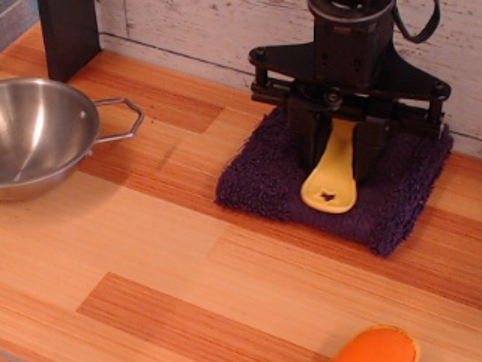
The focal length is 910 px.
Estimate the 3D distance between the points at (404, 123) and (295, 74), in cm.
6.0
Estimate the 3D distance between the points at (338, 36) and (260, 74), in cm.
6.0
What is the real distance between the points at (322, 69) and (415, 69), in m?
0.047
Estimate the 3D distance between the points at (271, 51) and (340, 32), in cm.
5.3
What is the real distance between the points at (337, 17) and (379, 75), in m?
0.052
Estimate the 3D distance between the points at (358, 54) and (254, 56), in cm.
6.0
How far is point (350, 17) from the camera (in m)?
0.408
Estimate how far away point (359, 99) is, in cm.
46.6
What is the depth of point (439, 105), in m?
0.446
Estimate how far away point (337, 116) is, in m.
0.472
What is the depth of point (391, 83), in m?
0.446
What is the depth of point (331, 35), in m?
0.426
